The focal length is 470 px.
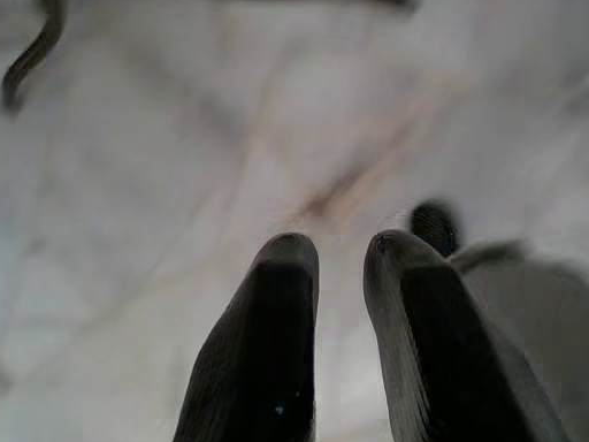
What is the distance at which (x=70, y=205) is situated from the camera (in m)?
0.819

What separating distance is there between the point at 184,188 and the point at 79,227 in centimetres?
21.1

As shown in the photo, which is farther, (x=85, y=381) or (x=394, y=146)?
(x=85, y=381)

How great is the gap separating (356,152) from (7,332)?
696 millimetres

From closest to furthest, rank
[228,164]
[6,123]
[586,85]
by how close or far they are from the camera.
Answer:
[586,85] → [228,164] → [6,123]

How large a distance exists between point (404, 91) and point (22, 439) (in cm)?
87.5

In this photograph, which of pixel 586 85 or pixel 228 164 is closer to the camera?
pixel 586 85

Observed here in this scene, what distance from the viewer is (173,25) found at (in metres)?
0.785

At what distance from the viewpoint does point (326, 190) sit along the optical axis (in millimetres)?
676

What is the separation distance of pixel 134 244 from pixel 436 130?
519 millimetres

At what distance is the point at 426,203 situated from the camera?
645mm

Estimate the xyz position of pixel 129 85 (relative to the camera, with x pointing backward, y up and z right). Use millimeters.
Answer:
(-801, 234, -285)

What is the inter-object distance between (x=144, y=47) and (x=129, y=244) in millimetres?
338

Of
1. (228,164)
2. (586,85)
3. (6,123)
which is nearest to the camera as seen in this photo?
(586,85)

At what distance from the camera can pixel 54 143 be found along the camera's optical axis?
0.826 metres

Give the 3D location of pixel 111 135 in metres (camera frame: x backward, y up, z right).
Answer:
(-0.807, 0.149, -0.318)

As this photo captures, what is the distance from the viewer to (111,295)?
0.799 m

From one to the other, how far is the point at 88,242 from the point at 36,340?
0.661 ft

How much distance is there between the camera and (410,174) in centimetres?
64.9

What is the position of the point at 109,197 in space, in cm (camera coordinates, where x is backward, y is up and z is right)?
(-80.4, 4.1, -31.8)

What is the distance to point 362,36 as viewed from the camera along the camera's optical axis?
26.46 inches

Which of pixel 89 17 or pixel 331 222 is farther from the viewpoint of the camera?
pixel 89 17

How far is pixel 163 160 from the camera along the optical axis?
78.0 centimetres
